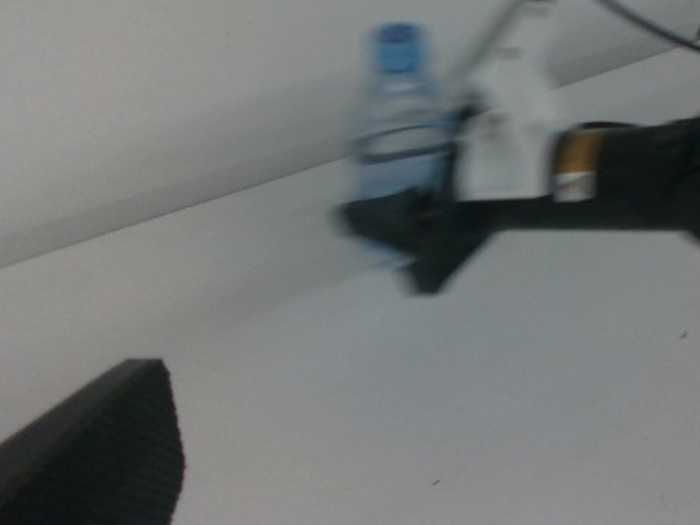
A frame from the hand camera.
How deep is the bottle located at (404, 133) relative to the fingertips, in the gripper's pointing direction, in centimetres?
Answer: 34.2 centimetres.
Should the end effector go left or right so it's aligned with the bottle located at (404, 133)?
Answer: Left.
